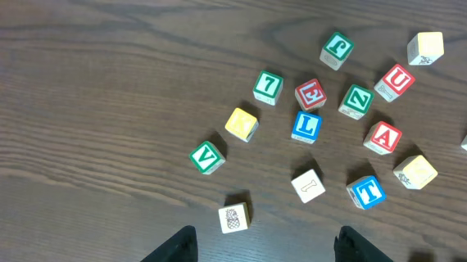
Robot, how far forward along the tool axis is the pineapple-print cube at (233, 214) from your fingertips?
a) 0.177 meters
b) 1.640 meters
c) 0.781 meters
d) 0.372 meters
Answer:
a
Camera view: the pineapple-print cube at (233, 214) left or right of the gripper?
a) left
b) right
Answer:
a
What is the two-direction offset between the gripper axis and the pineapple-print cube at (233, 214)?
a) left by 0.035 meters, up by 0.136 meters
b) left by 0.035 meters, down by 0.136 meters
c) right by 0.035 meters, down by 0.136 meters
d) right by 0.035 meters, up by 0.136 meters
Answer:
b
